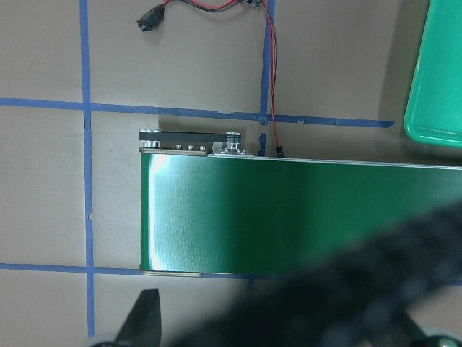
Operator: teleop check: sideways distance from claw to the green tray at <434, 112>?
Robot: Right: 27.1 centimetres.
Operator: How far ahead along the tool axis is the green tray at <434, 112> from the TCP?
Robot: 32.2 centimetres.
Operator: From the camera's perspective on the wrist, up or down to point at the green tray at <434, 112>?
Robot: Up.
